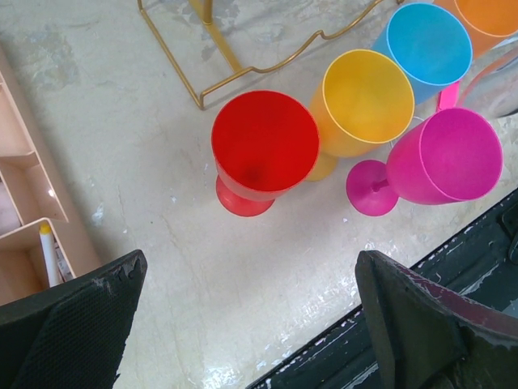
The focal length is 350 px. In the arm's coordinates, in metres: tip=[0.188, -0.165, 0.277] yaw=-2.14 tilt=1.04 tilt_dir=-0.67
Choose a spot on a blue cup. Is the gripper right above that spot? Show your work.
Blue cup: pixel (424, 40)
Going straight down, the gripper lands at: (227, 264)
Gap right in the picture ≈ 0.182 m
Gap up in the picture ≈ 0.220 m
Picture right, in the arm's axes = (cos(yaw), sin(yaw)) = (cos(-2.14), sin(-2.14)) = (-0.539, -0.842)
Picture up, in the arm's axes = (-sin(yaw), cos(yaw)) = (0.842, -0.539)
Move = gap right × picture right + gap up × picture up = 0.182 × (-0.539, -0.842) + 0.220 × (0.842, -0.539) = (0.087, -0.272) m
Goal = tip + move = (0.188, -0.165) + (0.087, -0.272) = (0.275, -0.437) m
Distance to move = √(0.087² + (-0.272)²) = 0.286 m
Lined up (within 0.02 m)? 0.286 ≥ 0.02, so no
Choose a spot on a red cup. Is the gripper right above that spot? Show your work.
Red cup: pixel (265, 131)
Going straight down, the gripper lands at: (227, 264)
Gap right in the picture ≈ 0.024 m
Gap up in the picture ≈ 0.117 m
Picture right, in the arm's axes = (cos(yaw), sin(yaw)) = (cos(-2.14), sin(-2.14)) = (-0.539, -0.842)
Picture up, in the arm's axes = (-sin(yaw), cos(yaw)) = (0.842, -0.539)
Move = gap right × picture right + gap up × picture up = 0.024 × (-0.539, -0.842) + 0.117 × (0.842, -0.539) = (0.086, -0.083) m
Goal = tip + move = (0.188, -0.165) + (0.086, -0.083) = (0.274, -0.248) m
Distance to move = √(0.086² + (-0.083)²) = 0.120 m
Lined up (within 0.02 m)? 0.120 ≥ 0.02, so no
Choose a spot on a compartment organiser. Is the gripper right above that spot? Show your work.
Compartment organiser: pixel (22, 170)
Going straight down, the gripper lands at: (227, 264)
Gap right in the picture ≈ -0.220 m
Gap up in the picture ≈ 0.093 m
Picture right, in the arm's axes = (cos(yaw), sin(yaw)) = (cos(-2.14), sin(-2.14)) = (-0.539, -0.842)
Picture up, in the arm's axes = (-sin(yaw), cos(yaw)) = (0.842, -0.539)
Move = gap right × picture right + gap up × picture up = -0.220 × (-0.539, -0.842) + 0.093 × (0.842, -0.539) = (0.197, 0.135) m
Goal = tip + move = (0.188, -0.165) + (0.197, 0.135) = (0.385, -0.030) m
Distance to move = √(0.197² + 0.135²) = 0.239 m
Lined up (within 0.02 m)? 0.239 ≥ 0.02, so no
